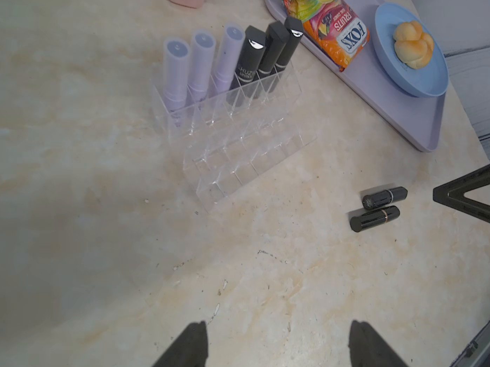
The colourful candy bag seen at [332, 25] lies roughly 40 cm from the fingertips.
